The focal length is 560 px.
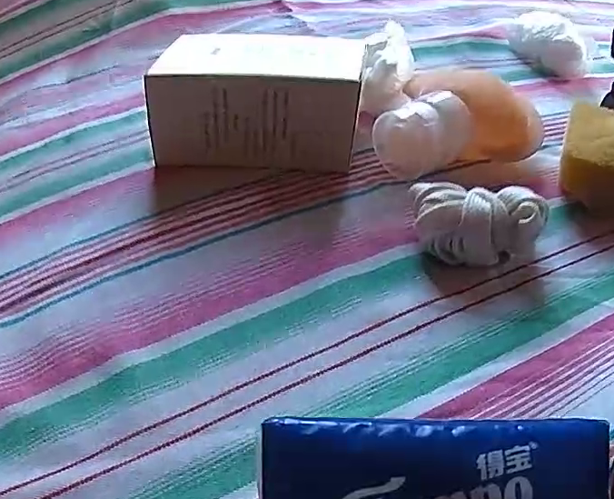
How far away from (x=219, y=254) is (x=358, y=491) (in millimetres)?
145

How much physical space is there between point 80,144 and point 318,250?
16.1cm

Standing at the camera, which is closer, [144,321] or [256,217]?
[144,321]

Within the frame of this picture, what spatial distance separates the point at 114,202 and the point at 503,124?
186 millimetres

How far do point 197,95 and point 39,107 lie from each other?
15.2 cm

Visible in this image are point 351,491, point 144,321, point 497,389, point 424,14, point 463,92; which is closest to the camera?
point 351,491

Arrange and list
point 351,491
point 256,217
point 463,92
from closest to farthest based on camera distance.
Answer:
point 351,491 → point 256,217 → point 463,92

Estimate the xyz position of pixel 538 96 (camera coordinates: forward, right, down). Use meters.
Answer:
(0.348, 0.147, -0.111)

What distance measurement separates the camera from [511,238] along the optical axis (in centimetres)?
20.7

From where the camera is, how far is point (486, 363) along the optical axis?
0.180 metres

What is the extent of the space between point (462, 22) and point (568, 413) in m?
0.378

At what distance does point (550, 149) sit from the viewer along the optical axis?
296 millimetres

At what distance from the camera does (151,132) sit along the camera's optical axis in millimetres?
260

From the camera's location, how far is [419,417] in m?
0.164

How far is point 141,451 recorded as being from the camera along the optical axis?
6.15 inches

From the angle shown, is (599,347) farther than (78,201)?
No

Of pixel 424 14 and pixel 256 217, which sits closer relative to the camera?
pixel 256 217

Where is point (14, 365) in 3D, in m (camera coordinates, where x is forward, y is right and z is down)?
(0.182, -0.109, 0.034)

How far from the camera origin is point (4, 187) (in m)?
0.266

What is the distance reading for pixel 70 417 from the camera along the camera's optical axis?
166 mm

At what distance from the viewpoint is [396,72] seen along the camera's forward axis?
0.919 feet

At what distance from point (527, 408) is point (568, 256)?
8.7cm

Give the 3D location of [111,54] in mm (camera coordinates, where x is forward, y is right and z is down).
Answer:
(372, -144, -146)
